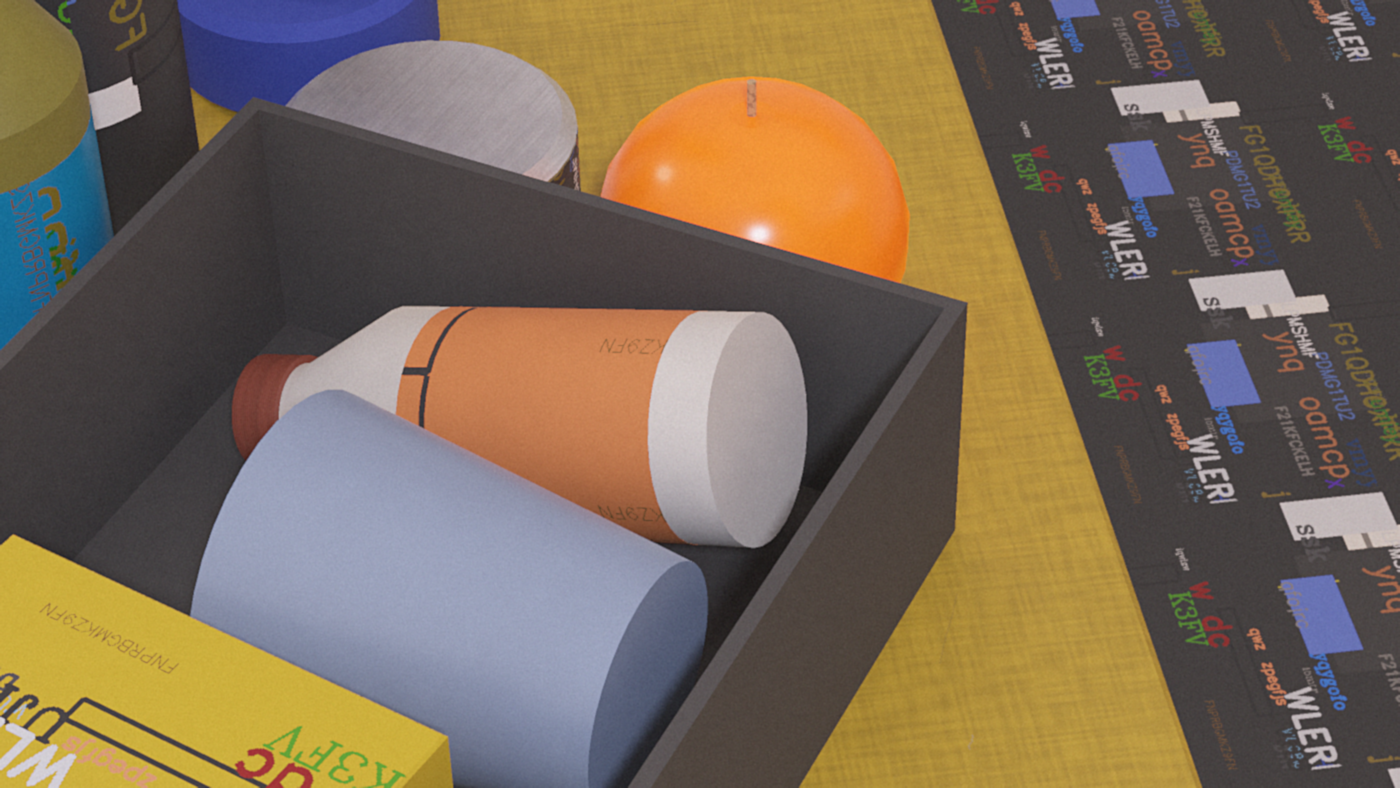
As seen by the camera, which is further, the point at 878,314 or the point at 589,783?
the point at 878,314

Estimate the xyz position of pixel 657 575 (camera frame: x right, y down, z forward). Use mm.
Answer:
(-9, 39, 673)

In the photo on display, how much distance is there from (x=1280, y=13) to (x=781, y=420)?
196.1 cm

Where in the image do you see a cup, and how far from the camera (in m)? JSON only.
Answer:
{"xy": [455, 597], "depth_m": 0.669}

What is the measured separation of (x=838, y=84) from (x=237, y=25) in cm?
18.0

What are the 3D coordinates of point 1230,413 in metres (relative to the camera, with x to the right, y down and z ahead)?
(0.383, 0.014, 2.242)

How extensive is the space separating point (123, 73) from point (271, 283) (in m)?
0.068

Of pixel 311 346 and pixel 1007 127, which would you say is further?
pixel 1007 127

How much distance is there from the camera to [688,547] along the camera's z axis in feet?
2.567

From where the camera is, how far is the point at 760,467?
0.739 m

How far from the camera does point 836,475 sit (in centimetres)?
69.6

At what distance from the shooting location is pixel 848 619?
0.724 metres

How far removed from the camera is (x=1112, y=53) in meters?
2.583

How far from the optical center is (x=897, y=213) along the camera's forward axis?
0.804 metres

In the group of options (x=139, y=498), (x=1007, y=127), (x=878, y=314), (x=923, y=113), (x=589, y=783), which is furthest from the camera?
(x=1007, y=127)

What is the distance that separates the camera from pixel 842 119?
2.640ft

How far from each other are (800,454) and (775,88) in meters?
0.107

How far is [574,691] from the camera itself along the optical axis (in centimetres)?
66.1
